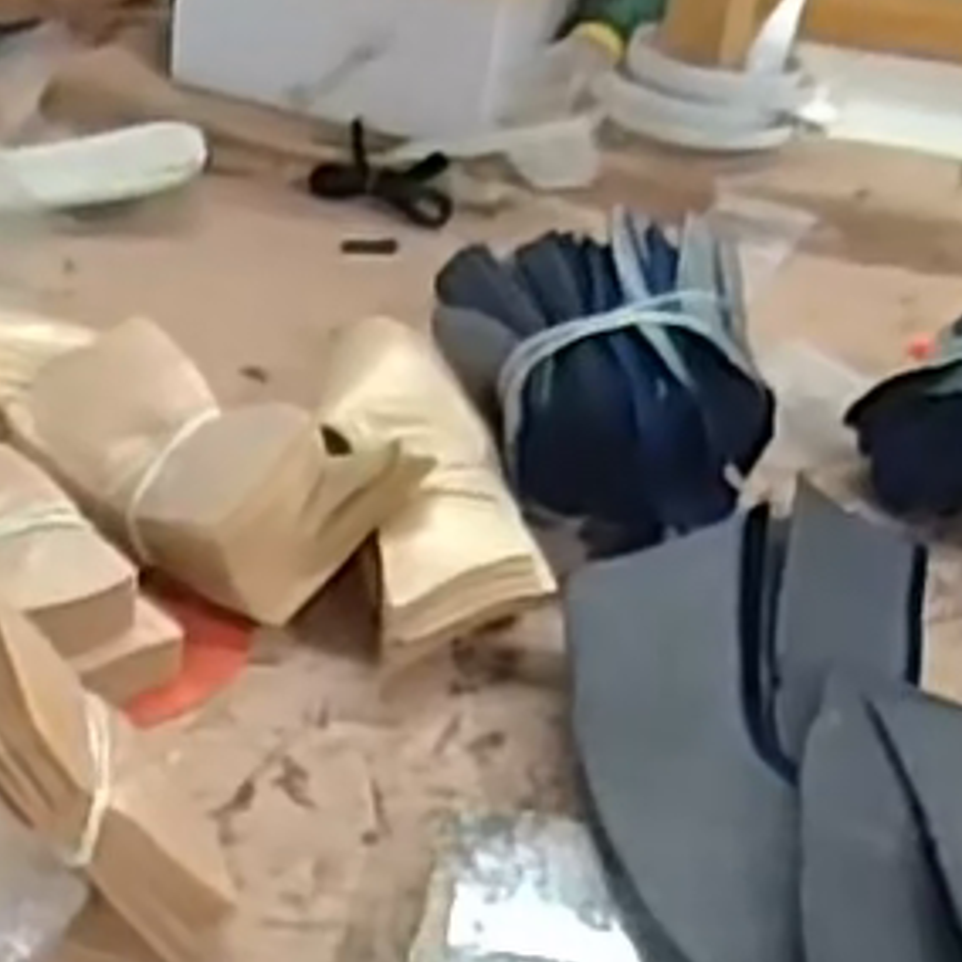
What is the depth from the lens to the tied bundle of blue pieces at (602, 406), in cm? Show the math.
Edges: (556, 229), (641, 548)
Actual size across the line of sight: about 11.7 cm
Apparent size = sqrt((641 - 556)^2 + (548 - 229)^2) = 330 px
Focal length: about 1990 px
Distance = focal length * actual size / apparent size = 1990 * 11.7 / 330 = 70.6 cm
